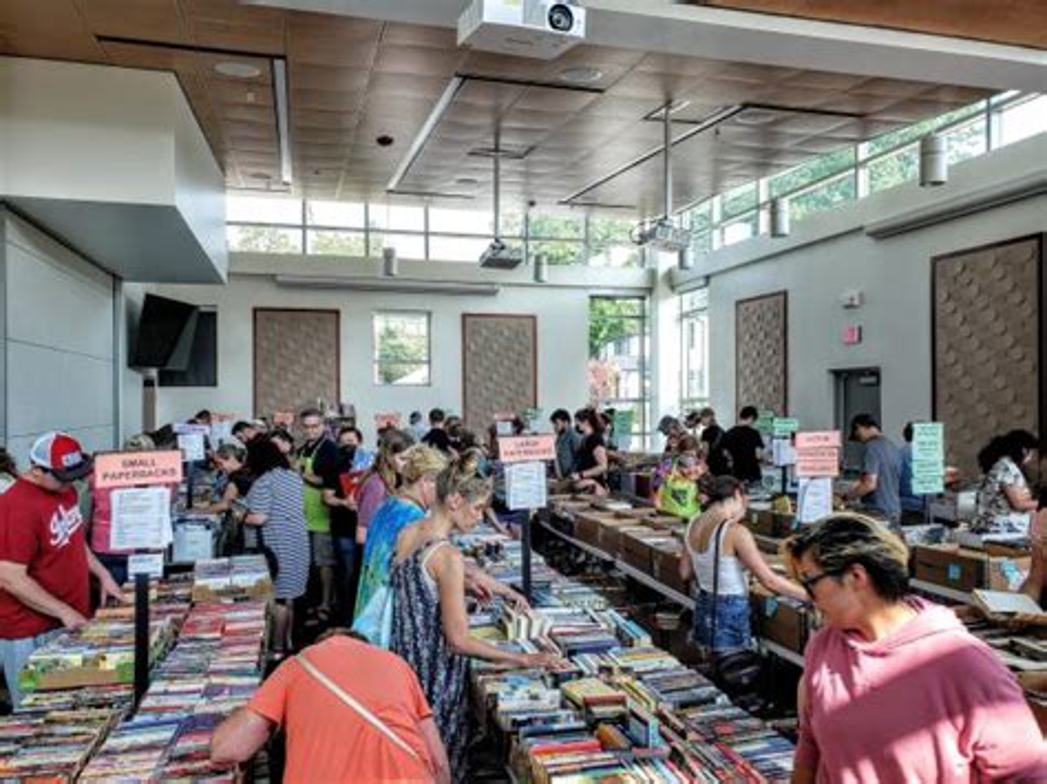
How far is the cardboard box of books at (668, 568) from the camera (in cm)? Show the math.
Opposite edges: (669, 539), (676, 590)
True size ~ 29.5 cm
Size in pixels = sqrt((676 - 669)**2 + (590 - 539)**2) = 51 px
Focal length ~ 870 px
Distance from the camera = focal length * true size / size in pixels = 870 * 29.5 / 51 = 503.2 cm
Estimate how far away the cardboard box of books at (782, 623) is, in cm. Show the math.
Opposite edges: (751, 602), (813, 624)
True size ~ 30.5 cm
Size in pixels = sqrt((813 - 751)**2 + (624 - 602)**2) = 66 px
Distance from the camera = focal length * true size / size in pixels = 870 * 30.5 / 66 = 402.0 cm
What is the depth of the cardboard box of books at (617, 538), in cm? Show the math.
Opposite edges: (632, 522), (611, 555)
True size ~ 27.1 cm
Size in pixels = sqrt((632 - 611)**2 + (555 - 522)**2) = 39 px
Distance from the camera = focal length * true size / size in pixels = 870 * 27.1 / 39 = 604.5 cm
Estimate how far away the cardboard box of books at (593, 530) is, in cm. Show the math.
Opposite edges: (574, 534), (619, 522)
True size ~ 35.2 cm
Size in pixels = sqrt((619 - 574)**2 + (534 - 522)**2) = 47 px
Distance from the camera = focal length * true size / size in pixels = 870 * 35.2 / 47 = 651.6 cm
